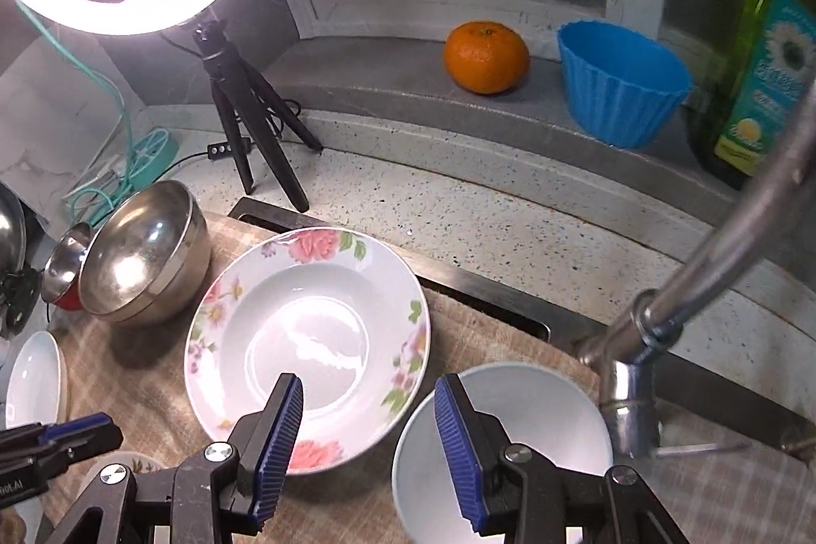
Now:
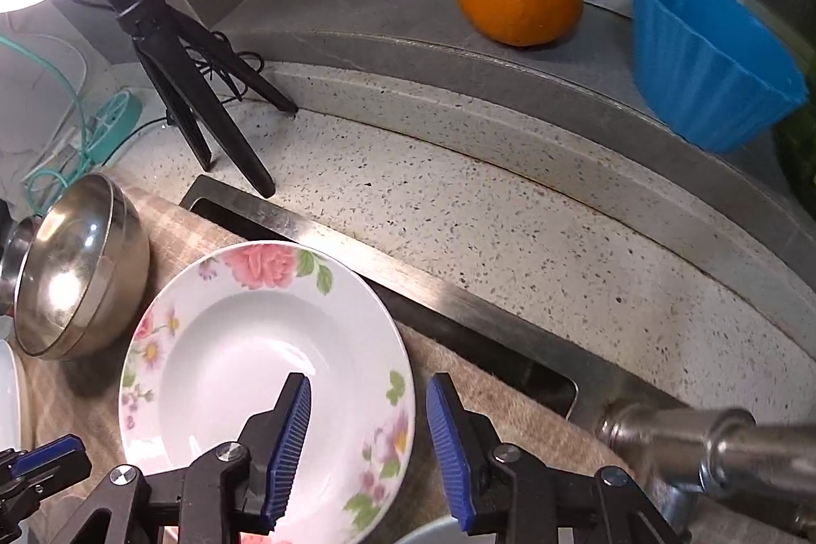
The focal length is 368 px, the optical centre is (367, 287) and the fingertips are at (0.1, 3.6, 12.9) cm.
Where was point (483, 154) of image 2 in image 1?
[466, 175]
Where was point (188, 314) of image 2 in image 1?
[250, 283]
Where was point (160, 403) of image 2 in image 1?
[221, 353]
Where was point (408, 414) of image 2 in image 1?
[426, 325]
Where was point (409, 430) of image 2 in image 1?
[427, 335]
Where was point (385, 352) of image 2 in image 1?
[408, 291]
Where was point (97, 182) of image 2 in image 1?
[172, 186]
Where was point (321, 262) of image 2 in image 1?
[358, 238]
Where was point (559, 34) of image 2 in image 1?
[513, 83]
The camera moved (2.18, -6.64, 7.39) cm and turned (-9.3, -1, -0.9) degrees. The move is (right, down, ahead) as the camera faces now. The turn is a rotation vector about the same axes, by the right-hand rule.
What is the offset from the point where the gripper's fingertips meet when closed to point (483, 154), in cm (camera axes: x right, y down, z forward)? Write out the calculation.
Same point in image 1: (466, 175)
Lens distortion: small
Corrected for the turn = (466, 175) rotated by (9.3, 1, 0.9) degrees = (482, 107)
Parallax in y = 107 - 154 = -47 px
Pixels from centre = 107 - 287 = -180 px
Depth = (focal length · move down - pixels from centre · move ahead) / parallax = (368 · (-6.64) - (-180) · 7.39) / (-47) = (-2443.52 - (-1330.2)) / (-47) = -1113.32 / (-47) = 23.7 cm
Right of the camera ≈ 8.1 cm
Down from the camera ≈ -9.3 cm
From the fingertips = (right, down, depth) - fingertips = (8.1, -9.3, 23.7) - (0.1, 3.6, 12.9) = (8.0, -12.9, 10.8) cm
Between the fingers? no
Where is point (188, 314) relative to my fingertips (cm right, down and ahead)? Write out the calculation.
Same point in image 1: (250, 283)
Lens distortion: small
Corrected for the turn = (250, 283) rotated by (9.3, 1, 0.9) degrees = (256, 221)
Parallax in y = 221 - 314 = -93 px
Pixels from centre = 221 - 287 = -66 px
Depth = (focal length · move down - pixels from centre · move ahead) / parallax = (368 · (-6.64) - (-66) · 7.39) / (-93) = (-2443.52 - (-487.74)) / (-93) = -1955.78 / (-93) = 21.0 cm
Right of the camera ≈ -11.2 cm
Down from the camera ≈ 1.6 cm
From the fingertips = (right, down, depth) - fingertips = (-11.2, 1.6, 21.0) - (0.1, 3.6, 12.9) = (-11.3, -2.0, 8.1) cm
Between the fingers? no
